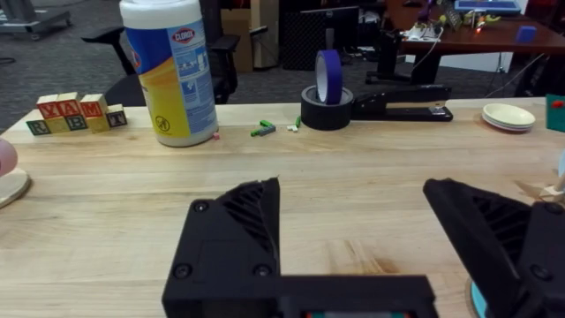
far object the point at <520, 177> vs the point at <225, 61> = point at <225, 61>
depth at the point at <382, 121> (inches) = 24
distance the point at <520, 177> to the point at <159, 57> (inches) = 21
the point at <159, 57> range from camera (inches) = 17
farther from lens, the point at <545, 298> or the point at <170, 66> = point at <170, 66>
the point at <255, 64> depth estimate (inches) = 125
